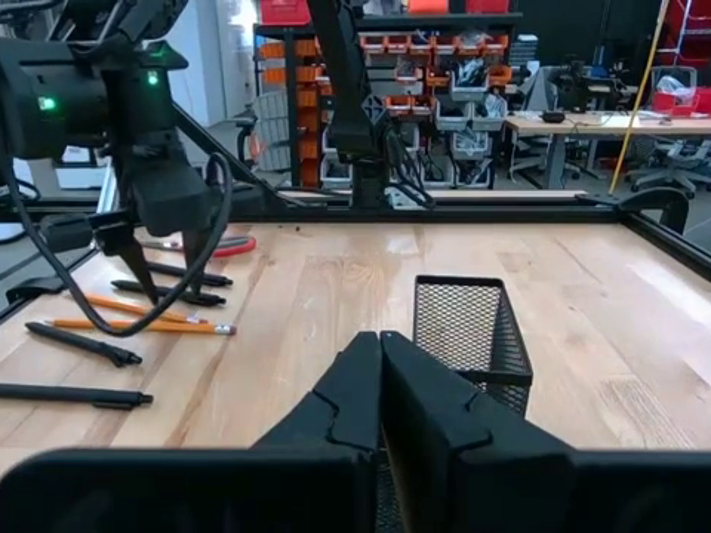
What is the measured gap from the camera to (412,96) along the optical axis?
2202 millimetres

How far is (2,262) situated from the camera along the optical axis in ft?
8.423

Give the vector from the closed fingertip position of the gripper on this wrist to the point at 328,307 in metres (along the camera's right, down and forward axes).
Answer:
(-0.032, 0.022, 0.365)

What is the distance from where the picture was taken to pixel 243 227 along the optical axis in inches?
27.21

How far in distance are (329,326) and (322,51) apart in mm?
351

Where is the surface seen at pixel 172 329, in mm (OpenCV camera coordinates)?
(-168, 58, 426)

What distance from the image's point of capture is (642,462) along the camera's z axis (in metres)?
0.034

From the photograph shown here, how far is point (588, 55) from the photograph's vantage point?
3760mm

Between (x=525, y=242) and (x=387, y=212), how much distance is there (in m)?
0.195

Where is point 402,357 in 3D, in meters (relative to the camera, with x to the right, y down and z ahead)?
(0.008, 0.017, 0.087)

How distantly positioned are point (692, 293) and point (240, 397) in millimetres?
469

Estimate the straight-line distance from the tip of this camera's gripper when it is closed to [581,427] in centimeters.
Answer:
27.7

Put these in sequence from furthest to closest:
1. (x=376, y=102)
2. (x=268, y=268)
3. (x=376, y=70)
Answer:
(x=376, y=70)
(x=376, y=102)
(x=268, y=268)

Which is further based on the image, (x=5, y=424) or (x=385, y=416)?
(x=5, y=424)

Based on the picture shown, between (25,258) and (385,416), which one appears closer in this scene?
(385,416)

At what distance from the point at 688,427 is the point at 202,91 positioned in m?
5.334

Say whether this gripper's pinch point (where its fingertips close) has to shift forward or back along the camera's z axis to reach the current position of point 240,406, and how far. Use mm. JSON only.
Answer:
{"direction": "forward", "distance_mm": 229}

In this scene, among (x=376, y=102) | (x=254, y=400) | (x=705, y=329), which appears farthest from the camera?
(x=376, y=102)

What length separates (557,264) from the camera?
58.1cm

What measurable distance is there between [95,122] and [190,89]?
16.534ft

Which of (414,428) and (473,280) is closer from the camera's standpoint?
(414,428)

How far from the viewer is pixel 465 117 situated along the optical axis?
2139mm

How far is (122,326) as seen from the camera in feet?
1.427

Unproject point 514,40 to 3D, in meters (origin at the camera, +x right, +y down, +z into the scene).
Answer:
(0.734, -1.045, 2.236)

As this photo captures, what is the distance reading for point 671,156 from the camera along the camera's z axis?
138.06 inches

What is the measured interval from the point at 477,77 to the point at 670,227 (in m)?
1.627

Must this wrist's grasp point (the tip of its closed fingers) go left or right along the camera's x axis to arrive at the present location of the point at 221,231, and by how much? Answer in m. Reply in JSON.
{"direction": "left", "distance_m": 0.114}
